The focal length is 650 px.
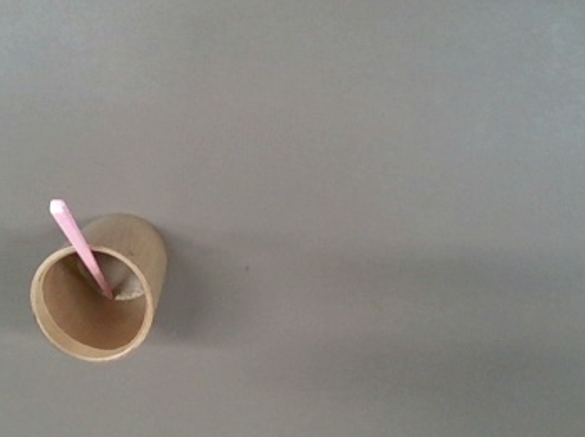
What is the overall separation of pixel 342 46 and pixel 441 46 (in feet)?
0.256

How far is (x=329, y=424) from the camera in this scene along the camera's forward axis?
23.19 inches

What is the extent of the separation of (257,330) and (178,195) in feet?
0.450

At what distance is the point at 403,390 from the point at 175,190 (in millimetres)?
270

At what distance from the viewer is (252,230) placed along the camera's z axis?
547mm

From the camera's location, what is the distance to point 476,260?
0.574 m

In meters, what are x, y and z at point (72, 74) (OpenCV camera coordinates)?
(-0.177, -0.116, 0.507)

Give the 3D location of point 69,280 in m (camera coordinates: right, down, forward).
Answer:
(-0.172, 0.048, 0.483)

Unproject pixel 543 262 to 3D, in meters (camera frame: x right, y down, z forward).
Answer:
(0.210, 0.038, 0.581)

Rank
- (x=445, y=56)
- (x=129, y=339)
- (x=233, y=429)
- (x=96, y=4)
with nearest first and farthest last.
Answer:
(x=129, y=339)
(x=96, y=4)
(x=445, y=56)
(x=233, y=429)

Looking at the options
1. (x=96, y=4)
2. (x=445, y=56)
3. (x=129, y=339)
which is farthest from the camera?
(x=445, y=56)

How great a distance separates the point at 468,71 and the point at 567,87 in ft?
0.267

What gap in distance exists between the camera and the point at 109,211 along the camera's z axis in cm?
53.1

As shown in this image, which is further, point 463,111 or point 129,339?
point 463,111

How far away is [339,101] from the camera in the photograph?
0.536 m

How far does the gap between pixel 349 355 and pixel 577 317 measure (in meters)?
0.199

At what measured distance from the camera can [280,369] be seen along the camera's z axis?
0.574 metres

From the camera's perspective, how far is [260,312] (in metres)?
0.562

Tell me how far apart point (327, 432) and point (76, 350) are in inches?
10.49

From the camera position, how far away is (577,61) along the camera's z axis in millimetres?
552

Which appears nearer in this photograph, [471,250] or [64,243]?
[64,243]

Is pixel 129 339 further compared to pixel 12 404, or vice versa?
pixel 12 404

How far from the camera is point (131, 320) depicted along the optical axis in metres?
0.480
